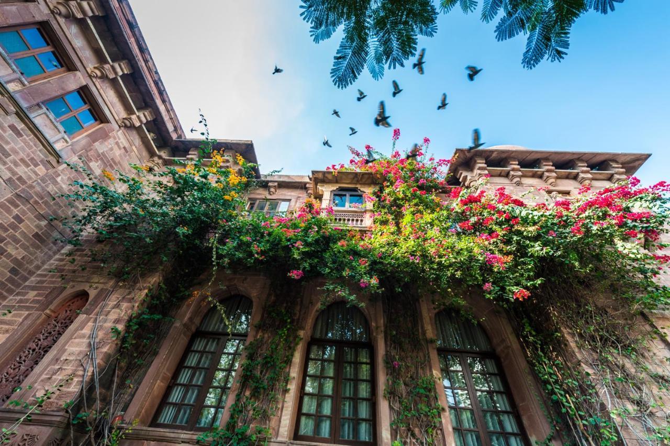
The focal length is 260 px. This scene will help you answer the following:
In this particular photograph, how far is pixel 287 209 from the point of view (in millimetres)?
9641

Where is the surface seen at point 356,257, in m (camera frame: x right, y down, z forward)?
(0.47, 0.75, 5.55)

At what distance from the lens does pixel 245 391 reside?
16.1ft

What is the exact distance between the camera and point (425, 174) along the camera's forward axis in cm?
868

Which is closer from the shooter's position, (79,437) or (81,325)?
(79,437)

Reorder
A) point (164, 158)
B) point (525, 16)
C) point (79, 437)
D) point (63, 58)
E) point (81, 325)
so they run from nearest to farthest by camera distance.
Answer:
point (525, 16), point (79, 437), point (81, 325), point (63, 58), point (164, 158)

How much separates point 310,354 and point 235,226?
335 centimetres

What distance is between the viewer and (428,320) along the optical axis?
6.12m

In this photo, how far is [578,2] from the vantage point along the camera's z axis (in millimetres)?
1778

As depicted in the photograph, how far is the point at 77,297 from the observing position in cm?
569

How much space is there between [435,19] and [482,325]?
652cm

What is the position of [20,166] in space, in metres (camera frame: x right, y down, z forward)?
(-6.56, -1.18, 5.39)

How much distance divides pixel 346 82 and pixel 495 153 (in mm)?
8884

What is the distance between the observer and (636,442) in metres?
3.98

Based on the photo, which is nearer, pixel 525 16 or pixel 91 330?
pixel 525 16

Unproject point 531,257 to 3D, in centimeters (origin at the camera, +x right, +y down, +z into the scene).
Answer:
(401, 70, 530)

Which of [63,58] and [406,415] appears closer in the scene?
[406,415]

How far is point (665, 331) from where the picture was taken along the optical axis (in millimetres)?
5230

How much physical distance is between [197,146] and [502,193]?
10280mm

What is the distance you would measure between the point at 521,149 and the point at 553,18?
8.82 meters

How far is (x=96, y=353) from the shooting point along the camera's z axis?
15.2 ft

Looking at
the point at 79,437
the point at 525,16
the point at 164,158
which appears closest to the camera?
the point at 525,16

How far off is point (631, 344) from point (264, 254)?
744 cm
